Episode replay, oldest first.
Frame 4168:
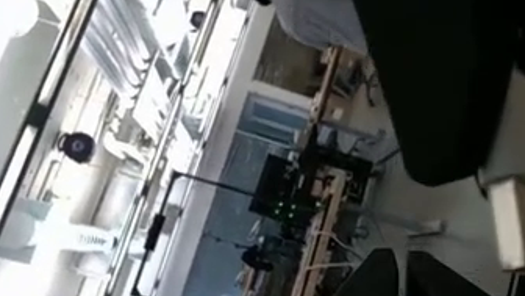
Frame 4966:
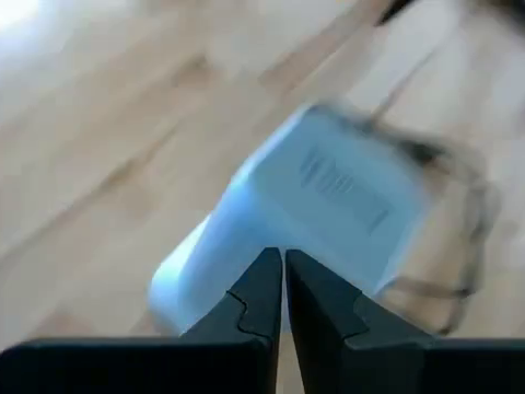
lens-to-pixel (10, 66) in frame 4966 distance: 0.27 metres.
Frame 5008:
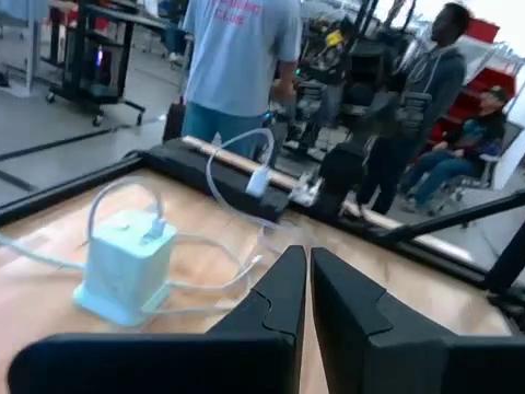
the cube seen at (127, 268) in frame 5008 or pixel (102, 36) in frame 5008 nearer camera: The cube seen at (127, 268) in frame 5008.
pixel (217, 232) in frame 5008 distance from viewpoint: 0.57 metres.
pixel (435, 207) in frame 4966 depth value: 0.35 metres.
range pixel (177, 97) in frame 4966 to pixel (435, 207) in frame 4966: 0.27 metres.
